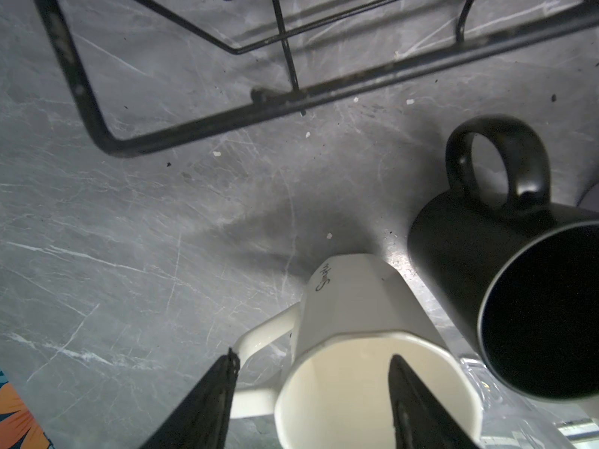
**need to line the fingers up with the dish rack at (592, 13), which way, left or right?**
Right

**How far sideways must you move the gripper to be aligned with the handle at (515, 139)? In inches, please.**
Right 3.5 inches

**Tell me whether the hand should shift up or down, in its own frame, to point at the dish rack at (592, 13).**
Up

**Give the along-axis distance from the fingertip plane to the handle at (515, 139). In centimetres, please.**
Approximately 4.8 centimetres

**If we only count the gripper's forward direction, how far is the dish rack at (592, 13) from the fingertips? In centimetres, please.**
Approximately 1.0 centimetres

